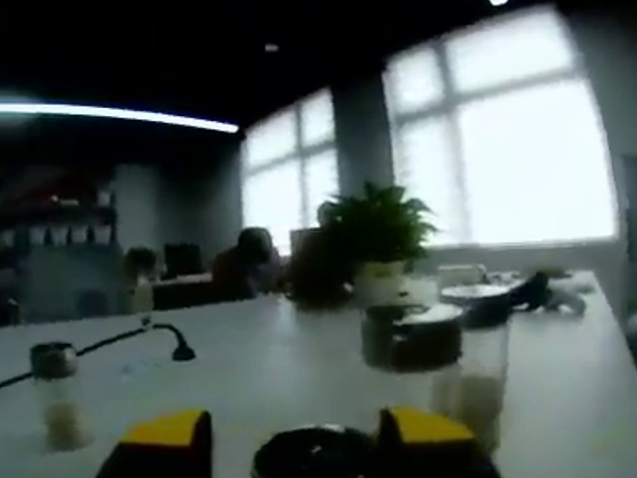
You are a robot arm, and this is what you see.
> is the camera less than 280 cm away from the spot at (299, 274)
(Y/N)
Y
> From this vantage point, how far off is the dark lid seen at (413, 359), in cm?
about 15 cm
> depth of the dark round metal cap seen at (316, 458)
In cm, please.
about 10 cm
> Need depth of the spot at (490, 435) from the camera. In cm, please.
about 20 cm
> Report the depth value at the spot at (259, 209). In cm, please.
about 447 cm
